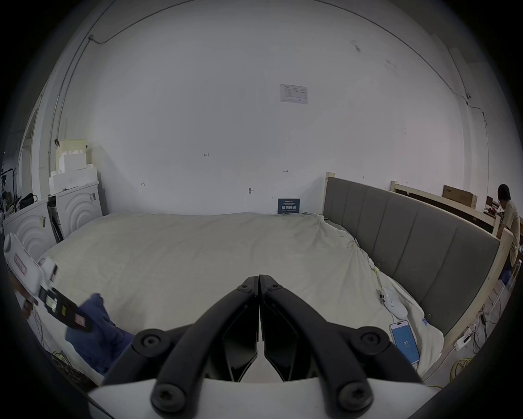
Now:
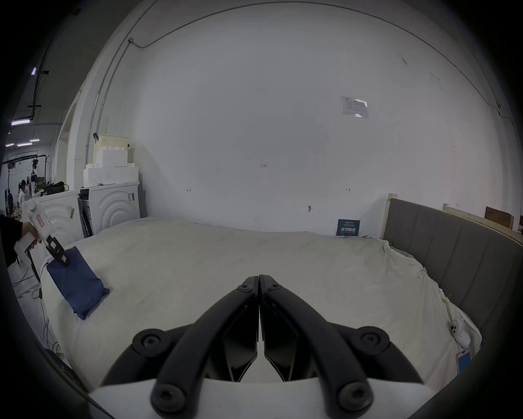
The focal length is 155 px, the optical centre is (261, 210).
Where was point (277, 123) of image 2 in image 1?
[217, 114]
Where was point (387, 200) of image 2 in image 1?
[325, 179]
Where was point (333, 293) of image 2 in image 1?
[257, 261]
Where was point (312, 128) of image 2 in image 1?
[249, 116]
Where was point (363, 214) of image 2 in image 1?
[302, 192]
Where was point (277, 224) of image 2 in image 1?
[222, 207]
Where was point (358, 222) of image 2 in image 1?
[298, 200]
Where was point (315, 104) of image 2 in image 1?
[254, 94]
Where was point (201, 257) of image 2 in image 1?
[153, 242]
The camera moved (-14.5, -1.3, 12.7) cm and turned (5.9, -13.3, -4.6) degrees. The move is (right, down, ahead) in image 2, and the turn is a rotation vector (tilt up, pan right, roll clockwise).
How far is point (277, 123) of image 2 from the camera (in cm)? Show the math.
Match in image 1: (217, 114)
Lens distortion: too large to triangulate
Depth ≈ 99.8 cm
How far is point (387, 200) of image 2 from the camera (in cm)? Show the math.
Match in image 1: (325, 179)
Lens distortion: too large to triangulate
Depth ≈ 89.2 cm
